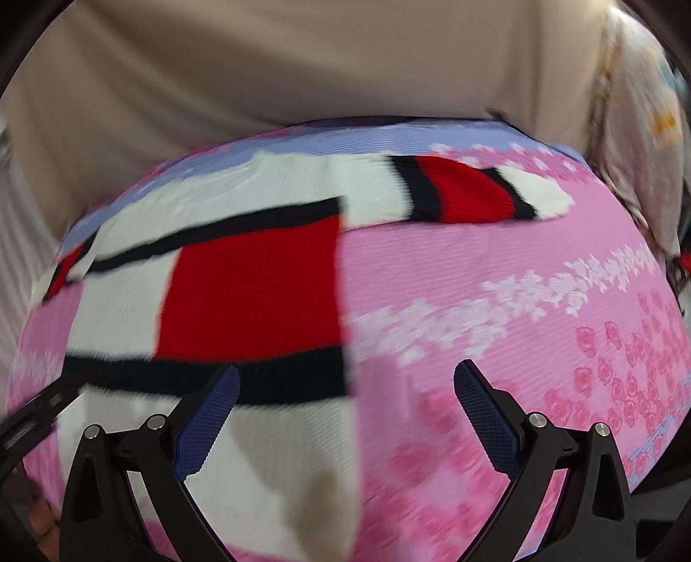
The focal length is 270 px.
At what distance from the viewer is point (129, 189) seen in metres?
0.55

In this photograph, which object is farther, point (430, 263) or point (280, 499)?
point (430, 263)

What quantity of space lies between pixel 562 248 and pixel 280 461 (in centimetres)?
42.0

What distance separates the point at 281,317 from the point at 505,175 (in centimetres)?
38.9

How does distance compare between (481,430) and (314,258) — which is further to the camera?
(314,258)

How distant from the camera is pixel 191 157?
56.2 centimetres

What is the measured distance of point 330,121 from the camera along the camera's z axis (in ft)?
1.85

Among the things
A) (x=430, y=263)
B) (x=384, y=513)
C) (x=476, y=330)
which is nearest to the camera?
(x=384, y=513)

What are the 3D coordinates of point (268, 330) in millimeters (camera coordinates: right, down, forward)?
(-74, 47, 248)

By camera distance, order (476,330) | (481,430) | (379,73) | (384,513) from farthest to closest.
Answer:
(379,73) > (476,330) > (384,513) > (481,430)

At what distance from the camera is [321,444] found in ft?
0.58

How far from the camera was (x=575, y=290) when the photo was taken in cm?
24.6

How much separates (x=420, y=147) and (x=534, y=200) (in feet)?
0.76

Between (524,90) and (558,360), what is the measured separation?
1.889ft

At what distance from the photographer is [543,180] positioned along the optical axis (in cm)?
35.0

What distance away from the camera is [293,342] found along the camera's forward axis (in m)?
0.24

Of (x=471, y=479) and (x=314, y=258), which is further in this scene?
(x=314, y=258)

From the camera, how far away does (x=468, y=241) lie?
0.987 feet

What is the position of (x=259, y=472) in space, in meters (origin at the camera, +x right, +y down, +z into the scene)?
(-0.068, 0.149, 0.164)

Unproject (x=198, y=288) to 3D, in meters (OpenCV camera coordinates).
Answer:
(-0.175, 0.008, 0.287)

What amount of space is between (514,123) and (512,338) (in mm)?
557

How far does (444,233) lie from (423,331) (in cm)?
13.7

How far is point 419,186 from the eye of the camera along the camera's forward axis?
0.35 meters
